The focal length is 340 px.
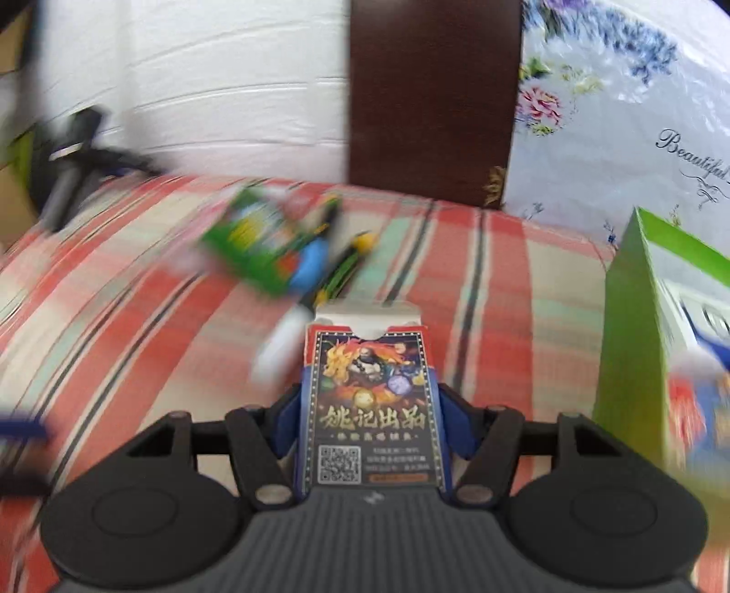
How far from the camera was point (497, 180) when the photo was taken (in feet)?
1.020

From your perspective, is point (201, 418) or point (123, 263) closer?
point (201, 418)

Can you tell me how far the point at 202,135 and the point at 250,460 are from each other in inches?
18.71

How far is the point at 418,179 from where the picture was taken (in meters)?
0.338

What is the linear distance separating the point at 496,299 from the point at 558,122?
196mm

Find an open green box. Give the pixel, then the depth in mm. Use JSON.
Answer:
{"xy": [634, 346], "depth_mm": 126}

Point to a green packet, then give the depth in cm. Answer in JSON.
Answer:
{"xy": [255, 246], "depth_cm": 19.2}

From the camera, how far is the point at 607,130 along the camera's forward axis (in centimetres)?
23.2

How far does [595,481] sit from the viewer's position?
54 millimetres

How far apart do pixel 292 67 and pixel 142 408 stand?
1.192 ft

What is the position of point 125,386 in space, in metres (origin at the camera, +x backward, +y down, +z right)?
(-0.156, 0.042, -0.144)

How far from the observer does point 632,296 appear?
0.152m

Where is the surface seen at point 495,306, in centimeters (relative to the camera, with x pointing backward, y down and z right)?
(-21.0, -0.6, 7.8)

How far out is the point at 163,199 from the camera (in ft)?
1.110

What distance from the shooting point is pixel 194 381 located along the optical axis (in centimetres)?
16.3

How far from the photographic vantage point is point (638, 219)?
0.174m

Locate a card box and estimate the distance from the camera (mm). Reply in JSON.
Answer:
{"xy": [370, 401], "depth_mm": 120}

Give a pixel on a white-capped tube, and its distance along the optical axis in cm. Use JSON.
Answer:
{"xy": [278, 342], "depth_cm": 18.4}

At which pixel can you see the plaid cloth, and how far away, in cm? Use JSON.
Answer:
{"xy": [137, 328], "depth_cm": 18.9}

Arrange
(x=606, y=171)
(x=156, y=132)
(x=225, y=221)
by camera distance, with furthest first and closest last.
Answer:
(x=156, y=132), (x=606, y=171), (x=225, y=221)

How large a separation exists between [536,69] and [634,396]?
28.2 cm

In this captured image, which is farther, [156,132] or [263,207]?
[156,132]
